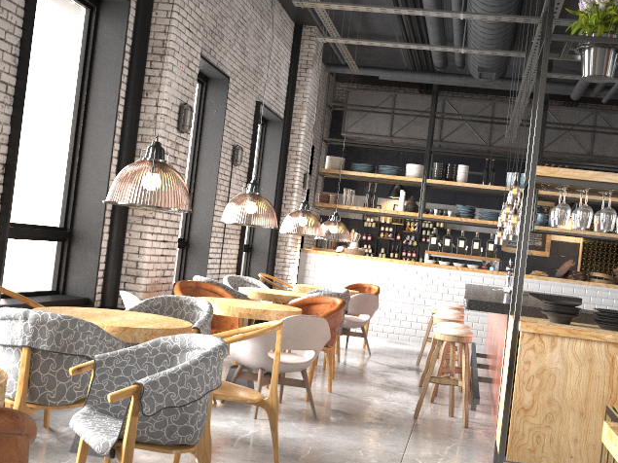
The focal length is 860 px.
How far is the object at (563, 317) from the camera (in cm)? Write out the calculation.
Endpoints: (543, 312), (579, 312)
True span ≈ 23.9 cm
Span in pixels = 579 - 543 = 36 px
Distance from the camera = focal length × true span / span in pixels = 860 × 23.9 / 36 = 570.9 cm
